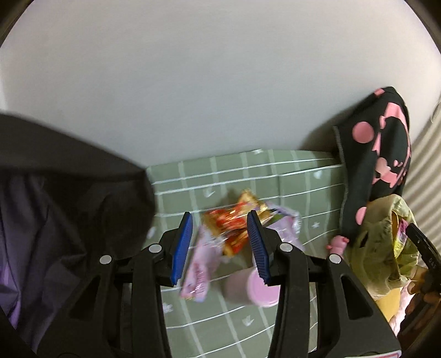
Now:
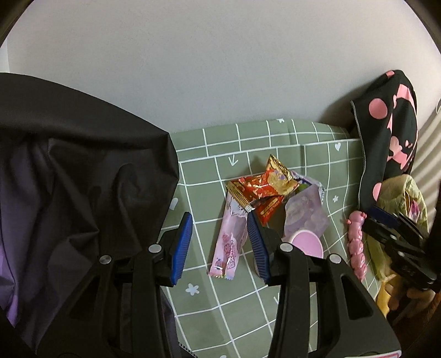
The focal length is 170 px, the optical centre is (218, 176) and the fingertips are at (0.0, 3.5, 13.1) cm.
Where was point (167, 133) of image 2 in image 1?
[144, 169]
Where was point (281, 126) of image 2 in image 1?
[259, 157]
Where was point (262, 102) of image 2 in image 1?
[238, 135]
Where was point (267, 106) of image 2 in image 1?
[245, 137]
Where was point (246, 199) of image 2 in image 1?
[219, 230]
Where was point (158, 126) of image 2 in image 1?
[135, 162]
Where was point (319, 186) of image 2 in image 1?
[295, 216]
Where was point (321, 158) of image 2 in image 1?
[299, 187]
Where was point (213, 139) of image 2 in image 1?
[189, 172]
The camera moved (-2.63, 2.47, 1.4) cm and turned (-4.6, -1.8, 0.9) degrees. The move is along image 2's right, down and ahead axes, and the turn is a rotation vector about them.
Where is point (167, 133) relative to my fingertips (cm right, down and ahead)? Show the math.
Same point in image 1: (144, 169)
Lens distortion: small
Corrected for the turn = (144, 169) rotated by (4.6, 1.8, -0.9) degrees = (150, 157)
Shift in y = 157 − 133 = 24 px
Pixels from centre = 157 − 176 = -19 px
Depth = (focal length × move down − pixels from centre × move ahead) / shift = (170 × 2.47 − (-19) × 1.4) / 24 = (419.9 − (-26.6)) / 24 = 446.5 / 24 = 18.6 cm
Right of the camera ≈ -5.9 cm
Down from the camera ≈ -5.0 cm
From the fingertips = (right, down, depth) − fingertips = (-5.9, -5.0, 18.6) − (0.0, 3.5, 13.1) = (-5.9, -8.5, 5.5) cm
Would closing now pinch that exact spot? no
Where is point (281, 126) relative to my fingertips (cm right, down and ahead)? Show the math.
Same point in image 1: (259, 157)
Lens distortion: too large to triangulate
Estimated depth ≈ 23.6 cm
Right of the camera ≈ 9.5 cm
Down from the camera ≈ -7.6 cm
From the fingertips = (right, down, depth) − fingertips = (9.5, -7.6, 23.6) − (0.0, 3.5, 13.1) = (9.5, -11.1, 10.5) cm
Would closing now pinch that exact spot? no
